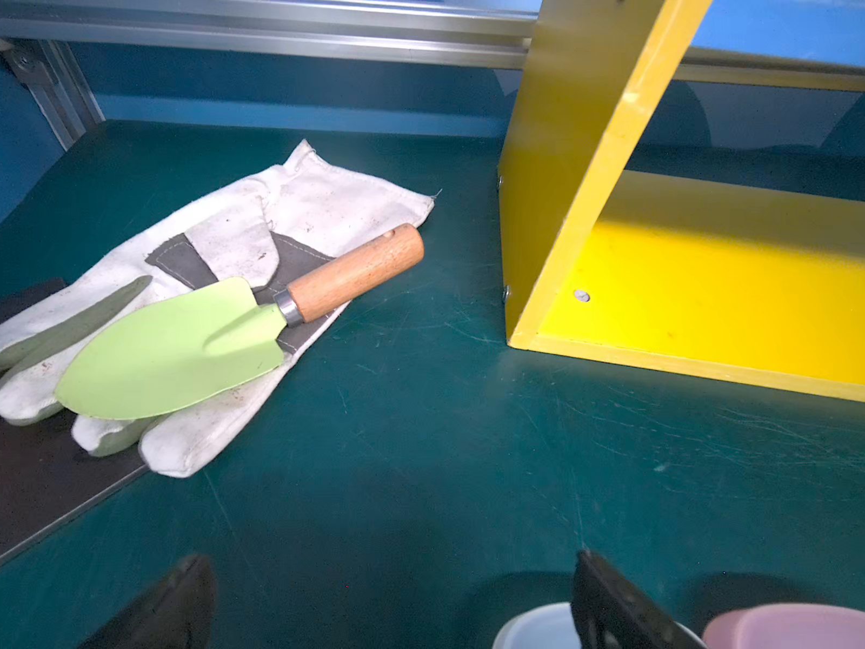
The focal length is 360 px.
[INFO] fingertips nearer the pink case at x=808, y=623 or the white glove at x=230, y=236: The pink case
[INFO] claw alignment to the green trowel at x=174, y=348: Left 111 mm, then up 7 mm
[INFO] TCP to the green trowel at x=174, y=348 along tool axis: 103 mm
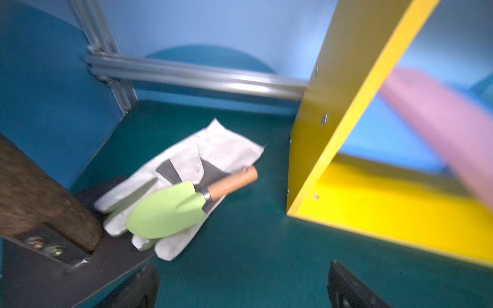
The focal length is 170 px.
[INFO] fingertips nearer the green trowel at x=164, y=211 or the dark base plate at x=53, y=266: The green trowel
[INFO] TCP to the white glove at x=203, y=152 along tool axis: 231 mm
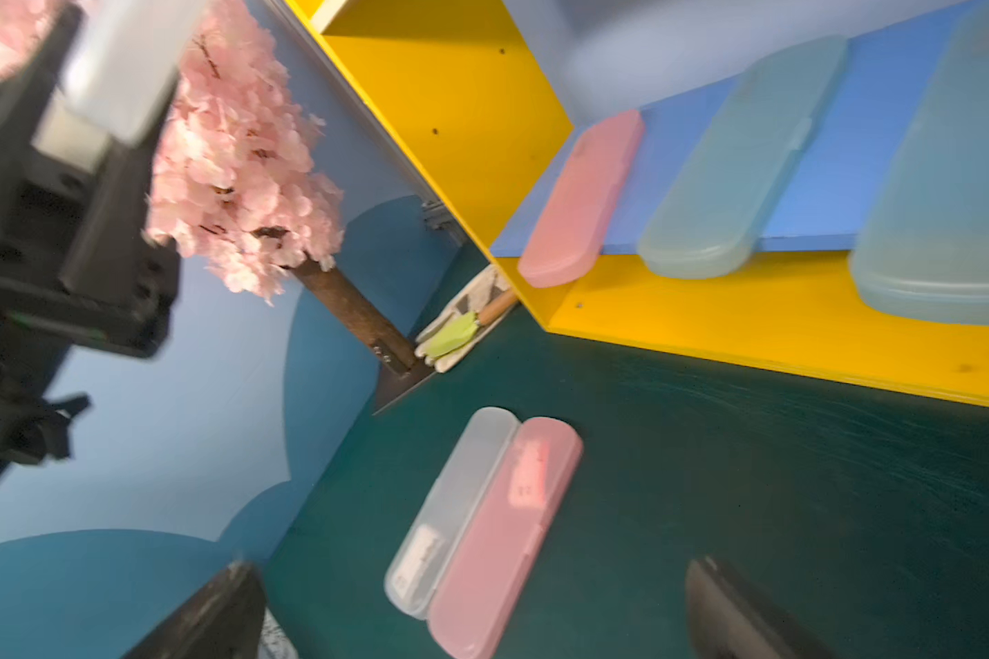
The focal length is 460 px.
[INFO] TCP to the half-hidden pale blue case at x=741, y=162 along tool axis: 282 mm
